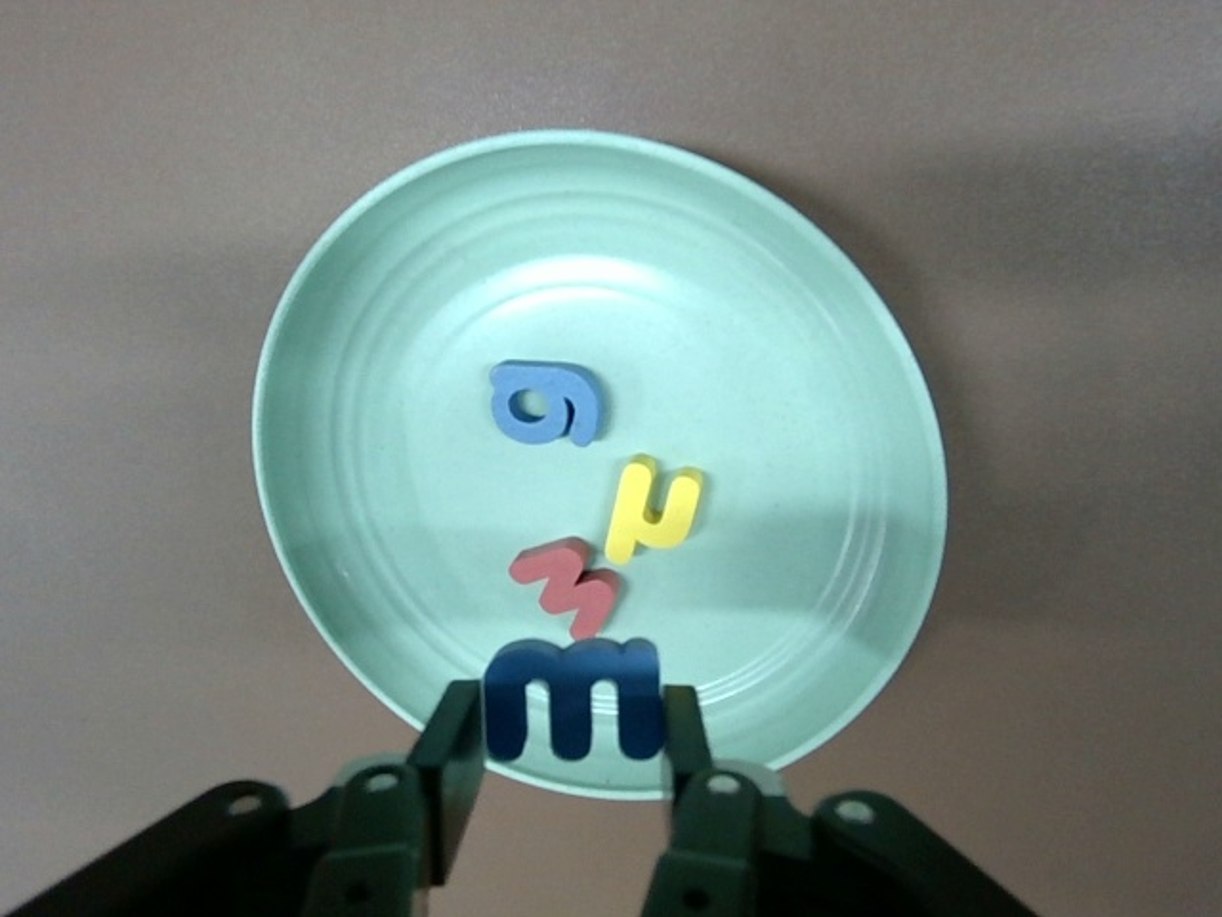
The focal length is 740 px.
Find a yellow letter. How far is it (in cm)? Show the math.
Position in the image: (632, 505)
Edge pixels: (613, 505), (692, 525)
Apparent size = √((692 - 613)² + (525 - 505)²) = 81 px
Physical size ≈ 2.4 cm
Distance from the camera = focal length × physical size / apparent size = 740 × 2.4 / 81 = 21.9 cm
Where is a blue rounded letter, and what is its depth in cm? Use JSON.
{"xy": [545, 402], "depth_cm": 22.0}
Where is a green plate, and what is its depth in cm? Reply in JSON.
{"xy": [346, 308], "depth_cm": 21.7}
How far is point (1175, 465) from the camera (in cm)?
19.3
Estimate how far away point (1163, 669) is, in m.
0.21
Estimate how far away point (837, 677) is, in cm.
21.2
